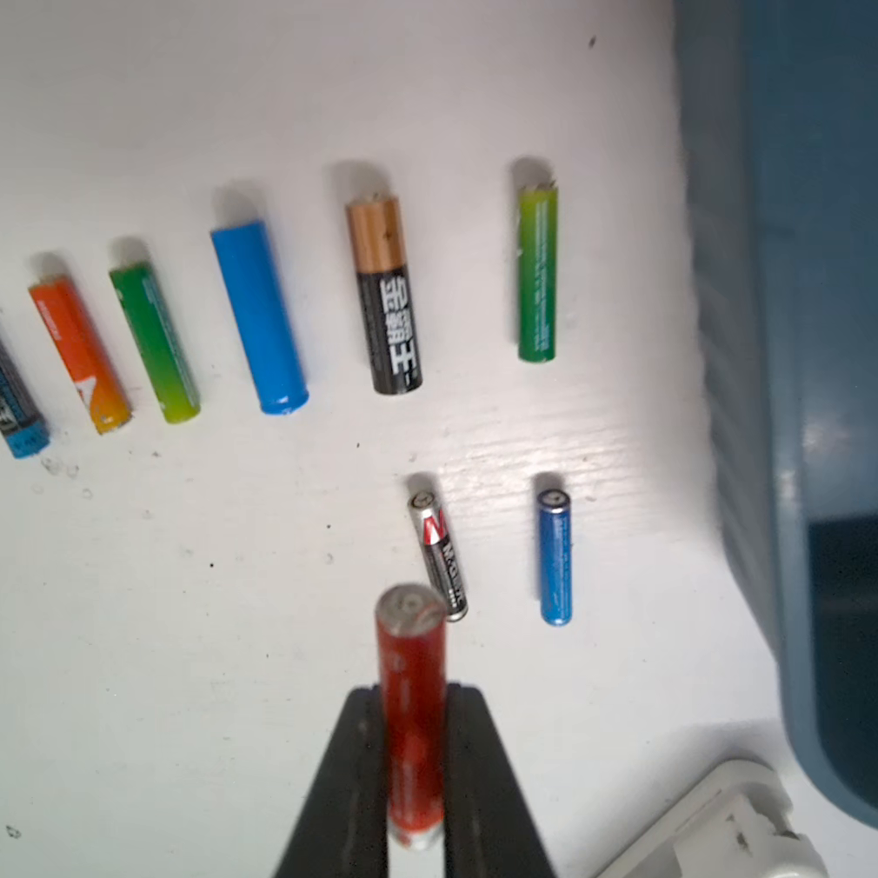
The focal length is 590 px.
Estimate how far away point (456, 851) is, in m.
0.06
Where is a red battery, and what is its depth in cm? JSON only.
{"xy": [412, 655], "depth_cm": 7.8}
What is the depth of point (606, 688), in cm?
21.1
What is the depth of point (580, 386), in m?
0.17
